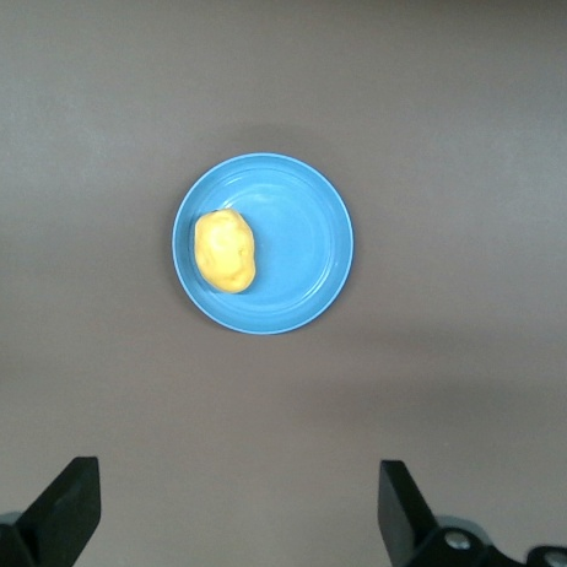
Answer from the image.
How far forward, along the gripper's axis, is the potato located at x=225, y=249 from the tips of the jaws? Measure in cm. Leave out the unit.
33.8
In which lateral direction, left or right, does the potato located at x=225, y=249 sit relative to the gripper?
left
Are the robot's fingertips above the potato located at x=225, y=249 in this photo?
no
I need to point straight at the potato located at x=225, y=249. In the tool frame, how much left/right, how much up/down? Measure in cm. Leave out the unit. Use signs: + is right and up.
[-3.8, 6.9]
